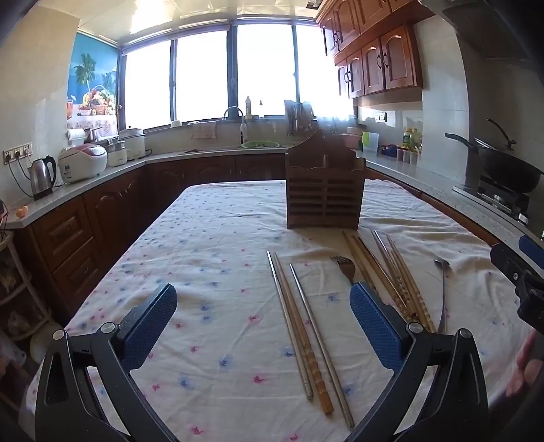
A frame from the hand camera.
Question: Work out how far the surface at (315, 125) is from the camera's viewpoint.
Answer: Roughly 1.6 m.

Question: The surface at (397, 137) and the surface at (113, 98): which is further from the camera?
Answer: The surface at (113, 98).

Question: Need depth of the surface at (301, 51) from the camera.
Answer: Roughly 1.6 m.

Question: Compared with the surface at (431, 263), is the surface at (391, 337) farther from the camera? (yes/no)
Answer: No.

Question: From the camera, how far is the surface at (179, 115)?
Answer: Roughly 1.9 m.

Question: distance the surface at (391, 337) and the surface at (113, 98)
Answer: Roughly 2.7 m.

